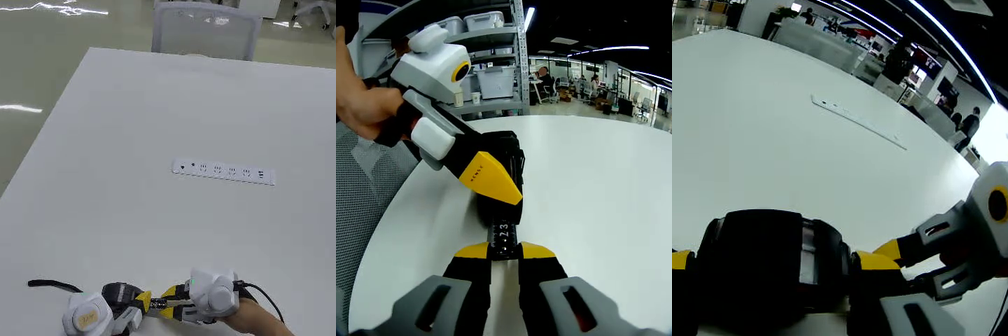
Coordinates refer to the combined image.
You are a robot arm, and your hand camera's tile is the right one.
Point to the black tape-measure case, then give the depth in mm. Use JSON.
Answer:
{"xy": [756, 243], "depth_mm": 72}

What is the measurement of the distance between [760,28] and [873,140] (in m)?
5.046

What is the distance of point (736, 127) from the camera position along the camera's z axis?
235 mm

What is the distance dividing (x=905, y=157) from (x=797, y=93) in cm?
31.3

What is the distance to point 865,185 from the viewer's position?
11.91 inches

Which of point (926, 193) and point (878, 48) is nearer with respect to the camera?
point (926, 193)

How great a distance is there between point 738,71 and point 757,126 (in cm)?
21.2

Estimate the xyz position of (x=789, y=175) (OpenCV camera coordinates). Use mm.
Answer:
(-59, 10, 229)

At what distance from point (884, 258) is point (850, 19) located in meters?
6.749

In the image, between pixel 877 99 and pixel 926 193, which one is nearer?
pixel 926 193

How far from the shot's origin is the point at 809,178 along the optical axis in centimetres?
24.5

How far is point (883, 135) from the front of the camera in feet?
1.683

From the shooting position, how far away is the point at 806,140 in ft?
0.990

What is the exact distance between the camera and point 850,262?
10.2 centimetres

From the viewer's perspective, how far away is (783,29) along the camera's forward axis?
2.685 ft

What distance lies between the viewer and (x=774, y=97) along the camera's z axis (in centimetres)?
35.2

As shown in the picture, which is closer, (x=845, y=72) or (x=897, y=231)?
(x=897, y=231)

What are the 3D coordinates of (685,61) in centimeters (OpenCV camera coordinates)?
(-32.1, -24.4, 29.0)
